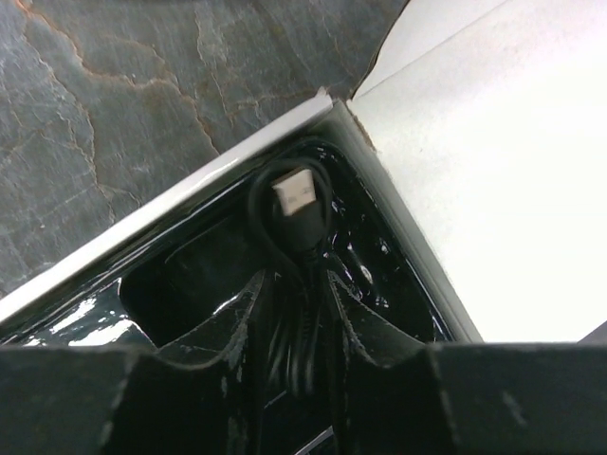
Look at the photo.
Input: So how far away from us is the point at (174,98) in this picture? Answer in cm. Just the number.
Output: 17.7
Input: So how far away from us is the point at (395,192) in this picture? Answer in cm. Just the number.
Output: 14.2
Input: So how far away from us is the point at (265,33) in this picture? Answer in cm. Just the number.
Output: 18.2
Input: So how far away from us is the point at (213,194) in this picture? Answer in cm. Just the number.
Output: 13.4
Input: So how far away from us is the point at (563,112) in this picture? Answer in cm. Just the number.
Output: 14.7
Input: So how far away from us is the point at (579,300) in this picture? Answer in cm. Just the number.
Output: 16.1
